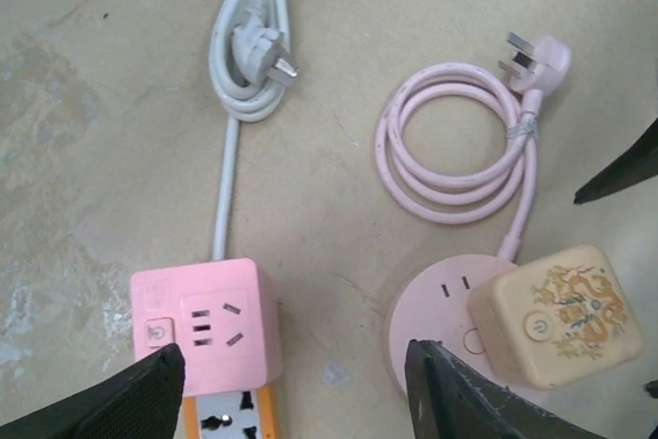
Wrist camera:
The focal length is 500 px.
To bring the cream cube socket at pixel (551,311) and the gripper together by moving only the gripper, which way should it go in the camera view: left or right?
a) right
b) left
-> a
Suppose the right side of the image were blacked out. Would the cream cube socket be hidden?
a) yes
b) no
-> a
